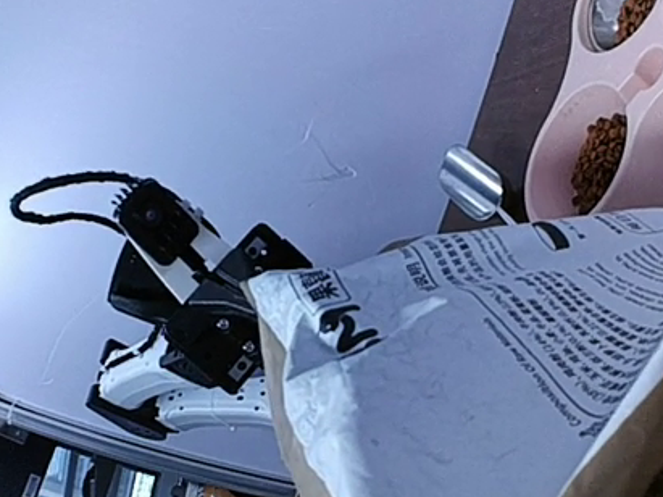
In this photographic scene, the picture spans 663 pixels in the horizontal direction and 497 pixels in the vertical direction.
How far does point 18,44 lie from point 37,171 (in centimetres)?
19.2

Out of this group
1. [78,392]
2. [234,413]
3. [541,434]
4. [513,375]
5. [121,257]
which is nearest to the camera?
[541,434]

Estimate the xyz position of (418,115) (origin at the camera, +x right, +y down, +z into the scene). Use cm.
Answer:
(12.7, -19.5, 77.9)

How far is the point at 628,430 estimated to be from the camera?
0.089 meters

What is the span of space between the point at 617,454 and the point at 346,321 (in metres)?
0.093

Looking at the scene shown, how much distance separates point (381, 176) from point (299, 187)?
4.71 inches

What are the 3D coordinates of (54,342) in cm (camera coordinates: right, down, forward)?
(-41.9, 13.9, 74.6)

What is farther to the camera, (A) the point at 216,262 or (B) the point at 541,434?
(A) the point at 216,262

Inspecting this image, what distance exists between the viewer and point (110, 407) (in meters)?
0.618

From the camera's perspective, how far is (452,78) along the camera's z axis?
2.548 feet

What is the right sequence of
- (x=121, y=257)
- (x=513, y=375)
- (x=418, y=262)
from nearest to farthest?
1. (x=513, y=375)
2. (x=418, y=262)
3. (x=121, y=257)

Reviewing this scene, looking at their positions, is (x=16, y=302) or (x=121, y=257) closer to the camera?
(x=121, y=257)

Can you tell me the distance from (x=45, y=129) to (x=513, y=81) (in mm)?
637

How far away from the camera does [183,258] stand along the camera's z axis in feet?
1.108

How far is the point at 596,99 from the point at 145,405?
0.591 meters

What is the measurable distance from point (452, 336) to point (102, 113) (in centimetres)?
69.7

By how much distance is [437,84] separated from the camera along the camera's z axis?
776mm

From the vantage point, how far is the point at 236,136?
0.746m

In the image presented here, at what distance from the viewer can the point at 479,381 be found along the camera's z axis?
0.126 m

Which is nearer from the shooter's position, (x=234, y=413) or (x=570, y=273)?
(x=570, y=273)

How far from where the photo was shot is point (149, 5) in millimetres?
694

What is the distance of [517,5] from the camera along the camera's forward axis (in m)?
0.694

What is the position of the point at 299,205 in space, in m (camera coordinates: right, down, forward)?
(-0.046, -0.061, 0.776)
